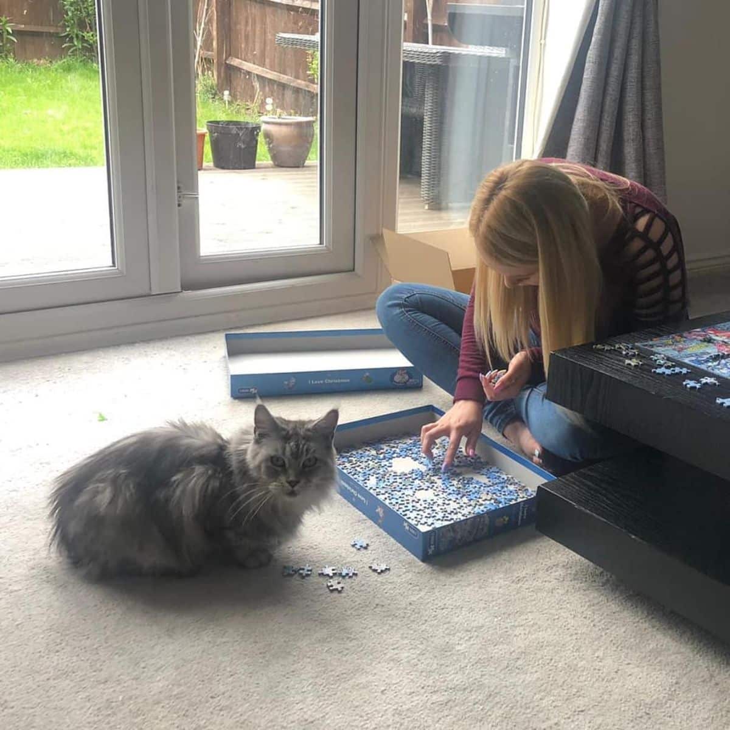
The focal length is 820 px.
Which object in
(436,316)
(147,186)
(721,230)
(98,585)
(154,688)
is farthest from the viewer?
(721,230)

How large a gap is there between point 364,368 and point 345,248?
0.87 metres

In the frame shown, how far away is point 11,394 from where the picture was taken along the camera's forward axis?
219 cm

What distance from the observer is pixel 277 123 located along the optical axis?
279 centimetres

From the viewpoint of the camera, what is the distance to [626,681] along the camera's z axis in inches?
48.9

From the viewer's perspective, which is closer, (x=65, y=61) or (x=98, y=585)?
(x=98, y=585)

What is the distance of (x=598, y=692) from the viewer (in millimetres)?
1218

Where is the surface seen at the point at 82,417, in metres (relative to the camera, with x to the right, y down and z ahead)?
(-0.71, 0.13, 2.06)

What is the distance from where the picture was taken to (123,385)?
7.47ft

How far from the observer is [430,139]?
308cm

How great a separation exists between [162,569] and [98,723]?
33cm

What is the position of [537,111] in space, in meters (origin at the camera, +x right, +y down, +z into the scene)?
(0.67, -0.99, 3.21)

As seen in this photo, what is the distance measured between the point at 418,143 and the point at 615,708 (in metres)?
2.29

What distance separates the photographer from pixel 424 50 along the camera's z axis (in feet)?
9.70

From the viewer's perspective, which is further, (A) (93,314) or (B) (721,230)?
(B) (721,230)

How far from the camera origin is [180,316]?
2.70 meters

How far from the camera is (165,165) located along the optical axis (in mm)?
2547

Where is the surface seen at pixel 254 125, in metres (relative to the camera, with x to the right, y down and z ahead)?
(-0.37, -0.80, 2.76)

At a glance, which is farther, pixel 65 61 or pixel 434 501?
pixel 65 61

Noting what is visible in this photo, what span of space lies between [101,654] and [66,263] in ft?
5.16

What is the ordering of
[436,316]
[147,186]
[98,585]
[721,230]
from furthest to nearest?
[721,230] → [147,186] → [436,316] → [98,585]

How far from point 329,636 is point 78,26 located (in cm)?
192

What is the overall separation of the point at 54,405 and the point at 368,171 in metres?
1.37
